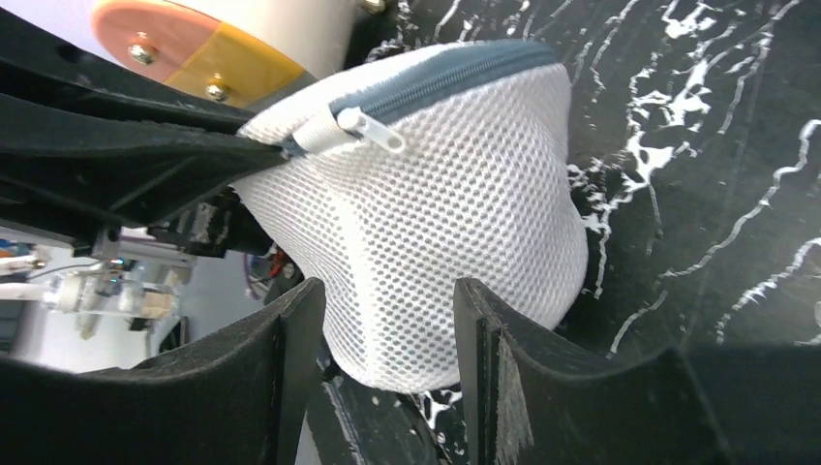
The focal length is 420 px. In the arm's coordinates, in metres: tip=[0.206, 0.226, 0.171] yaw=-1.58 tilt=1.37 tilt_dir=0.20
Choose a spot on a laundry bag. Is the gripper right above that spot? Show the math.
Laundry bag: pixel (414, 201)
Where the gripper would land: (580, 334)
Offset right in the picture ≈ 0.005 m, after correcting for the viewing angle (in raw pixels, the point is left of the landing spot)
Offset up in the picture ≈ 0.035 m
Picture right, in the arm's axes = (cos(yaw), sin(yaw)) = (cos(-1.58), sin(-1.58)) = (-0.009, -1.000)
Picture up, in the arm's axes = (-sin(yaw), cos(yaw)) = (1.000, -0.009)
Move = offset right × picture right + offset up × picture up = 0.005 × (-0.009, -1.000) + 0.035 × (1.000, -0.009) = (0.035, -0.005) m
Goal = tip + move = (0.206, 0.226) + (0.035, -0.005) = (0.241, 0.221) m
Length of the move = √(0.035² + (-0.005)²) = 0.035 m
Lined up (within 0.02 m)? 0.035 ≥ 0.02, so no
